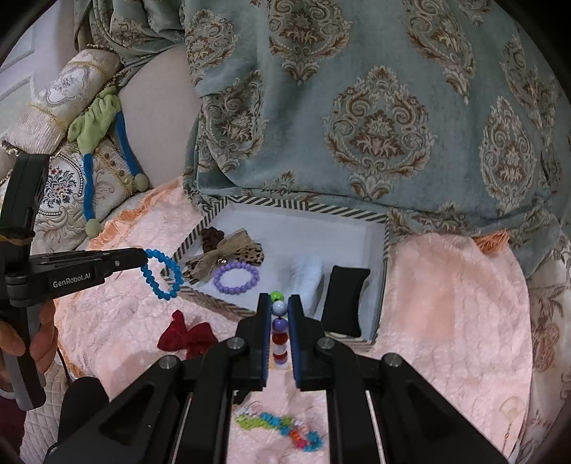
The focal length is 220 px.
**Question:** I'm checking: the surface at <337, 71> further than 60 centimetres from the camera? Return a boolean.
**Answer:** False

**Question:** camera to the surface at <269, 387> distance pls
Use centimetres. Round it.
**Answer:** 21 centimetres

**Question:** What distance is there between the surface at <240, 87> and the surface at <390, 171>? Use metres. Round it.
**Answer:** 0.36 metres

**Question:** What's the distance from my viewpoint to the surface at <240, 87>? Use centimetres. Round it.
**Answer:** 38 centimetres

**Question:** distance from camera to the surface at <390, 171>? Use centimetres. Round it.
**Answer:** 34 centimetres

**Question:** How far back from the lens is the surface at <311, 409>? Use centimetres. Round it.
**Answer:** 18 centimetres

